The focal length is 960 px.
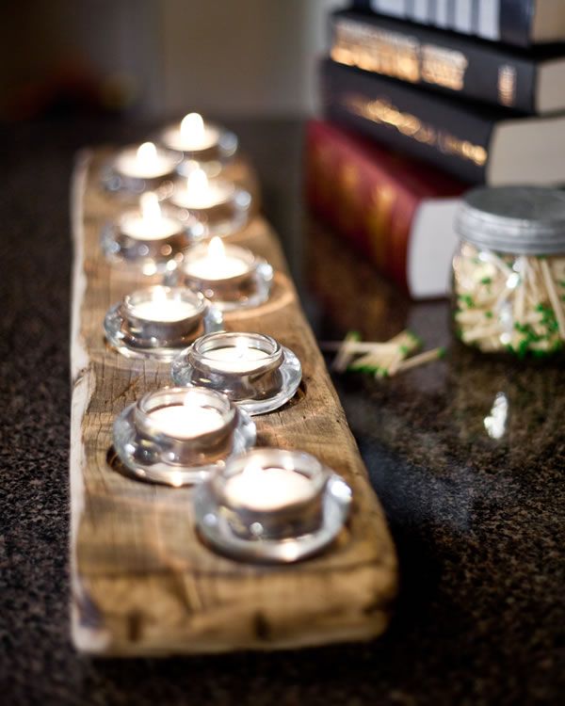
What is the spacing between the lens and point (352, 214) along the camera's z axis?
111cm

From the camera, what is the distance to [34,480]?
658 millimetres

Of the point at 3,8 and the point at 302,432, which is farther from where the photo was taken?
the point at 3,8

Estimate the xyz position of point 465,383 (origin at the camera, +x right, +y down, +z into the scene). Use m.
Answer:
(0.15, 0.03, 0.81)

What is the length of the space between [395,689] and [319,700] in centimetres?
4

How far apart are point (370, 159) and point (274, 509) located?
67 cm

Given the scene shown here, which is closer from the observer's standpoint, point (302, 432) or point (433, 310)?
point (302, 432)

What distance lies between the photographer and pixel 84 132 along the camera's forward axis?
164 cm

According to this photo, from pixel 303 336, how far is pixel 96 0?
2.25 metres

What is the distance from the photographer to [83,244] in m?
0.95

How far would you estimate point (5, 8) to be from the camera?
2.72 metres

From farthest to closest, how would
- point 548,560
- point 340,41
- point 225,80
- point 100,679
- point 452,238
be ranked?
point 225,80 > point 340,41 > point 452,238 > point 548,560 > point 100,679

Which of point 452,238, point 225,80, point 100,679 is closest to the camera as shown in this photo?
point 100,679

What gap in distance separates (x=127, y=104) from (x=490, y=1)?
1.89 metres

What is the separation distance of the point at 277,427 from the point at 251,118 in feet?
4.08

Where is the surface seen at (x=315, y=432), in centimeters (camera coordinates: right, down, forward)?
(2, 5, 60)

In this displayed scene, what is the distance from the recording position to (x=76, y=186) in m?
1.21

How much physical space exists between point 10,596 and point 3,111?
240 cm

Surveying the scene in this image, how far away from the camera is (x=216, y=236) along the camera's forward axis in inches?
36.7

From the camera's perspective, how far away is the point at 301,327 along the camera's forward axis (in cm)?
78

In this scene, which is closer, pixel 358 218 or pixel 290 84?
pixel 358 218

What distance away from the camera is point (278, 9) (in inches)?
95.5

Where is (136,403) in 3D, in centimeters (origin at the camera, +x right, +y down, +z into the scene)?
(-9, 3, 58)
